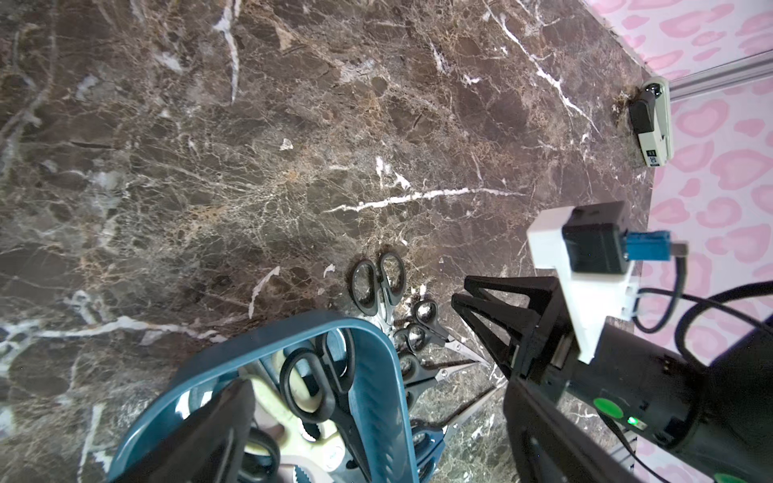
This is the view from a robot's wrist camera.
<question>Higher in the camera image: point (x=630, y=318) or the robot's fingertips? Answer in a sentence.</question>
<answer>In the camera image, point (x=630, y=318) appears higher than the robot's fingertips.</answer>
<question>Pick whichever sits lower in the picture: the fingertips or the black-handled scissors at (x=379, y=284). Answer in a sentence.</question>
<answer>In the picture, the fingertips appear lower than the black-handled scissors at (x=379, y=284).</answer>
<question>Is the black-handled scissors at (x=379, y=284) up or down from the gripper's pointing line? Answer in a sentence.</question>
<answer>Shift down.</answer>
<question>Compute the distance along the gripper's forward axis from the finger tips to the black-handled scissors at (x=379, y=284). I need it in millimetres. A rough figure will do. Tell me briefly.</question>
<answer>149 mm from the fingertips.</answer>
